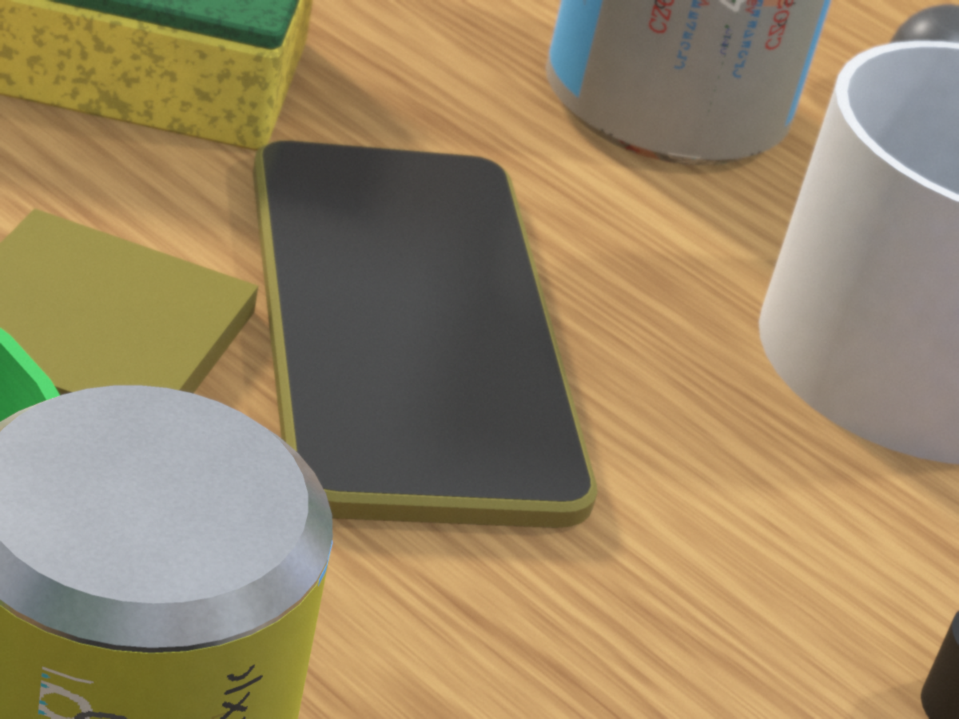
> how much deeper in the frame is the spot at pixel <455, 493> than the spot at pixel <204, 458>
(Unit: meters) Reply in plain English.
It's 0.200 m deeper.
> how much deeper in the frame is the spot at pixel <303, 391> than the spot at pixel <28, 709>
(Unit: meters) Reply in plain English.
It's 0.235 m deeper.
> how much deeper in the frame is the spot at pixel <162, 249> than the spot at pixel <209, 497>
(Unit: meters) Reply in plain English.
It's 0.276 m deeper.
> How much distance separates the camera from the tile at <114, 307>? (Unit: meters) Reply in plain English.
Maybe 0.530 m.
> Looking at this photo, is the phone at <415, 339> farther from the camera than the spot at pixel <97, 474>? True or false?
true
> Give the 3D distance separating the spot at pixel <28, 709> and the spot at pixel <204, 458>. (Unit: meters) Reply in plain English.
About 0.042 m, straight-line.
